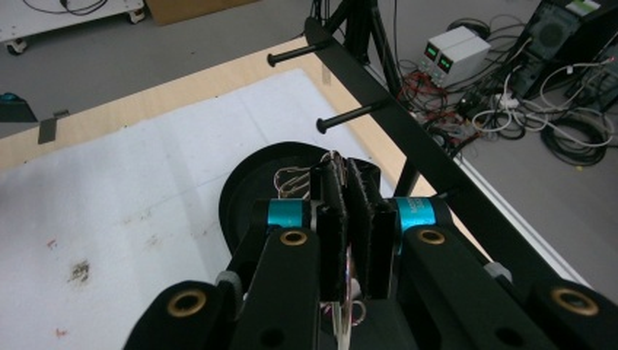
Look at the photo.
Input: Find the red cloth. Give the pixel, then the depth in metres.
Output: I can't spot any red cloth.
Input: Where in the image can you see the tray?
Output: column 244, row 193
